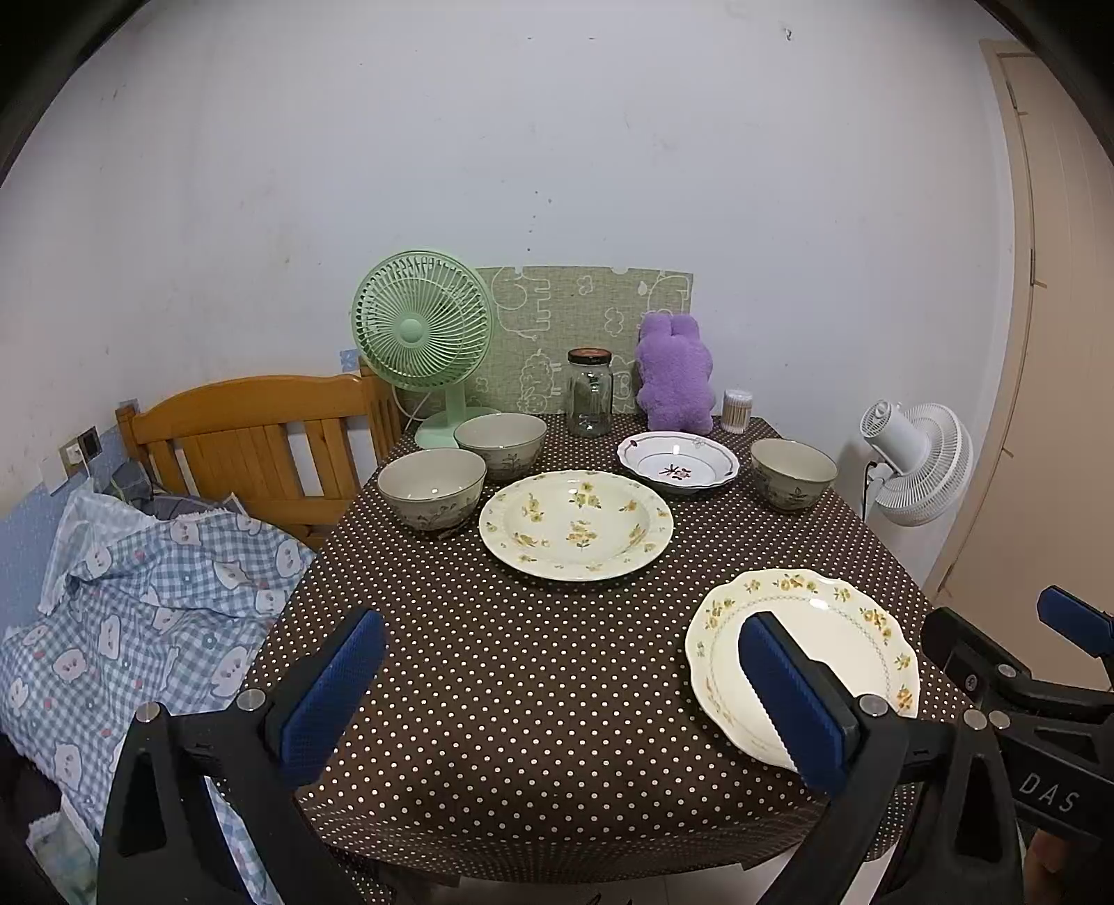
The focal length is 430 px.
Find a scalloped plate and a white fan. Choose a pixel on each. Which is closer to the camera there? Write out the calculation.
Scalloped plate: pixel (566, 526), depth ≈ 48.1 cm
White fan: pixel (922, 444), depth ≈ 64.4 cm
Comparison: 48.1 < 64.4
Closer: scalloped plate
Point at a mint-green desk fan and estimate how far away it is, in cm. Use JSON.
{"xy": [423, 309], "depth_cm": 51.0}
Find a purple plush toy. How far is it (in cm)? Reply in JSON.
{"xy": [675, 363], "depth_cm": 68.1}
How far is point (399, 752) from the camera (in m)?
0.244
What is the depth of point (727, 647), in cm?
31.6
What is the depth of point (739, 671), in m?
0.299
